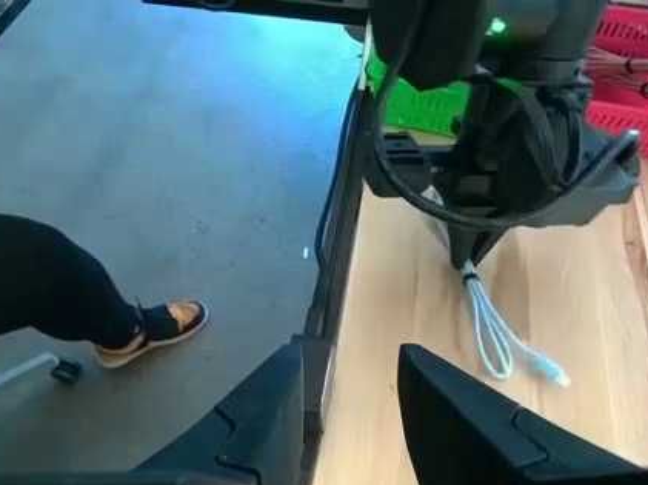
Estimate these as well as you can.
How far do the fingertips need to slide left or right to match up with the green basket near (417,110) in centimeters?
Answer:
8.4 cm to the right
I'd like the distance from the camera to the green basket. Measure in centimeters.
Answer:
43.7 cm
Up or down, in the image from the gripper's camera, to point the fingers at the green basket?
Answer:
Up
